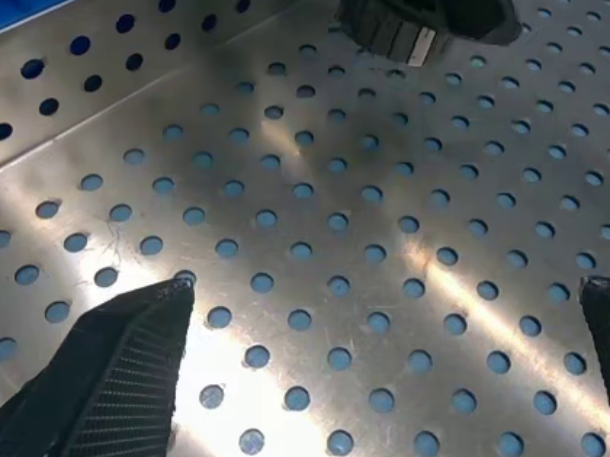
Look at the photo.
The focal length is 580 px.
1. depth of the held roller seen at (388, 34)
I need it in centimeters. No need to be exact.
17 centimeters
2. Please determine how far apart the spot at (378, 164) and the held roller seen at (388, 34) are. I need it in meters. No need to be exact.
0.05 meters
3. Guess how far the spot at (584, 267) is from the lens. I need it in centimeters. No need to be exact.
18 centimeters
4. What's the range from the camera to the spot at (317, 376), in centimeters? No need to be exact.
16 centimeters
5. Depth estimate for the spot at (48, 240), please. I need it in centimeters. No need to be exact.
18 centimeters
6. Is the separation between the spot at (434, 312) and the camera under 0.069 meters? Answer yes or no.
no
